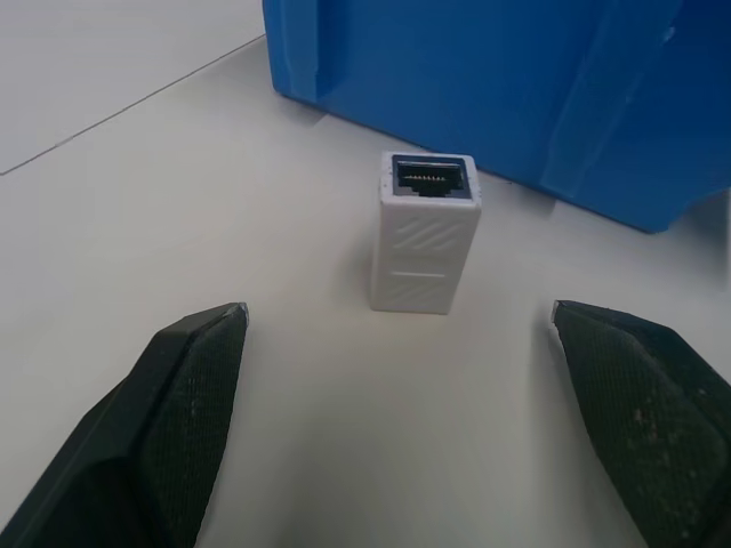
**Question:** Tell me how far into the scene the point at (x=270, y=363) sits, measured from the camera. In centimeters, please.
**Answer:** I'd estimate 10.1 cm.

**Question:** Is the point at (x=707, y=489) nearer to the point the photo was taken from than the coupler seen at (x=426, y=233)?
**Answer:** Yes

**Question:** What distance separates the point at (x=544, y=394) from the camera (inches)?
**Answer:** That's 3.9 in.

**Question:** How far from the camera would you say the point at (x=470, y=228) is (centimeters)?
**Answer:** It's about 9.2 cm away.

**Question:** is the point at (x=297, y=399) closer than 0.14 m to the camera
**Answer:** Yes

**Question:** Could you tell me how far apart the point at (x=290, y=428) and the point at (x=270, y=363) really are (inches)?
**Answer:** Best guess: 0.6 in.

